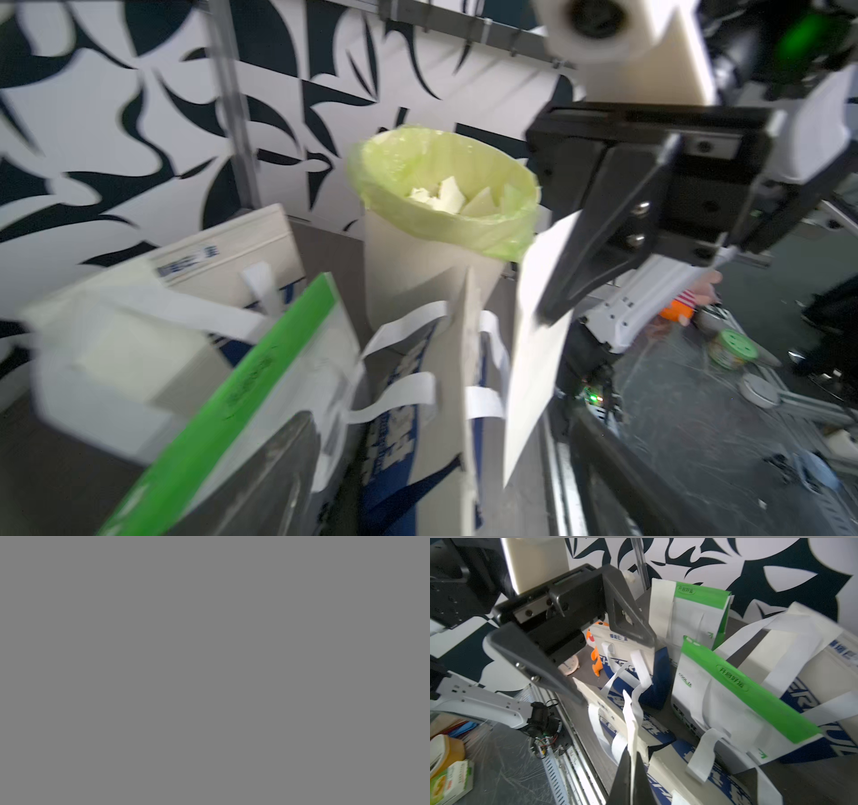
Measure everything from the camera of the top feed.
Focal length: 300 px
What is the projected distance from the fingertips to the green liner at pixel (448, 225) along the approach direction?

About 261 millimeters.

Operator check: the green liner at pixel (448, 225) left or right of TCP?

For the green liner at pixel (448, 225), it's right.

